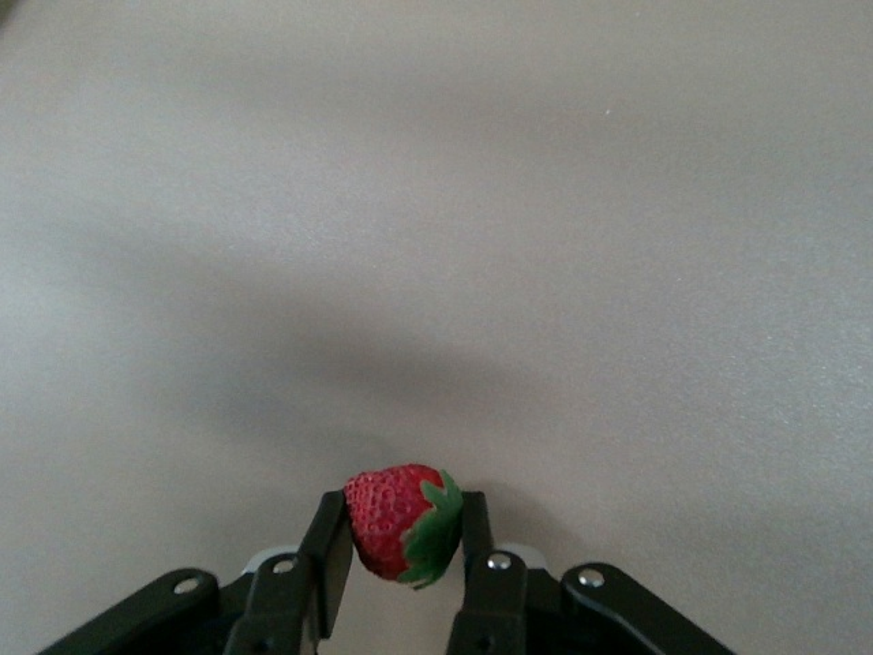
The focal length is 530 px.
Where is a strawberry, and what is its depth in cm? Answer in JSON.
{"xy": [404, 508], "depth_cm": 13.7}
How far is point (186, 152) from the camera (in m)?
0.254
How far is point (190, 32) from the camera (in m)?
0.266
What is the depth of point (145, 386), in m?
0.242
